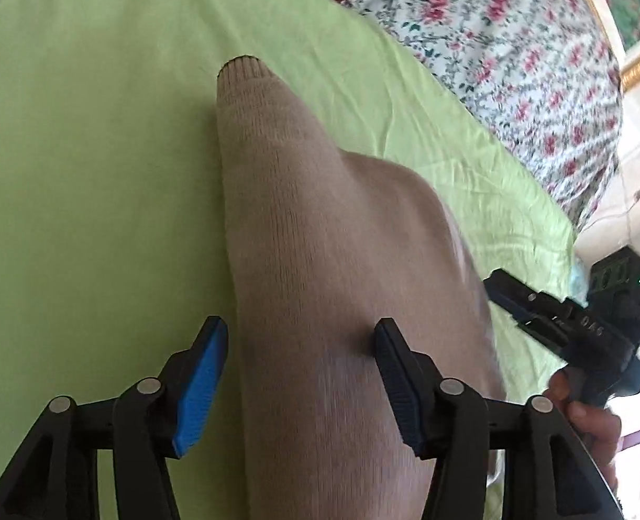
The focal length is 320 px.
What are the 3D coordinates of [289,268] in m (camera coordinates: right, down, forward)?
(-0.012, 0.003, 0.128)

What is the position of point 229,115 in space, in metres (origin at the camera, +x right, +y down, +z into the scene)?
(-0.050, -0.081, 0.165)

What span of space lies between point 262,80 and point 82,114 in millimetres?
114

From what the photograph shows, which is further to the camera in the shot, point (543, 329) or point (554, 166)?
point (554, 166)

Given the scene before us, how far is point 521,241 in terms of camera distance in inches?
20.18

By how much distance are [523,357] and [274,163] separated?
0.425 metres

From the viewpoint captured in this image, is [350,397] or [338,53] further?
[338,53]

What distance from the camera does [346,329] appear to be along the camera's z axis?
0.124 meters

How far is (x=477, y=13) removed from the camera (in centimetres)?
32.0

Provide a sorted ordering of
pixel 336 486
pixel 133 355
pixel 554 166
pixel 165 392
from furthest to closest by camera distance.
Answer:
pixel 554 166 → pixel 133 355 → pixel 336 486 → pixel 165 392

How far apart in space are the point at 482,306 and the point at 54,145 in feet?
1.034

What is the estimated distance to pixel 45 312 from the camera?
10.4 cm

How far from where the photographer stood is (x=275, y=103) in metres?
0.167

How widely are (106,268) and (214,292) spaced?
5.9 cm

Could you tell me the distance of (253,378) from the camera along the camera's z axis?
0.391ft

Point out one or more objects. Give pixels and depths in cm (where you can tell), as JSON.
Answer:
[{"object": "green sheet", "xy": [19, 177]}, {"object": "beige knit garment", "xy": [323, 229], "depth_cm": 14.0}]

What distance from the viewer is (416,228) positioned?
0.214 metres

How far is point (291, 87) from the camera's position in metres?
0.259
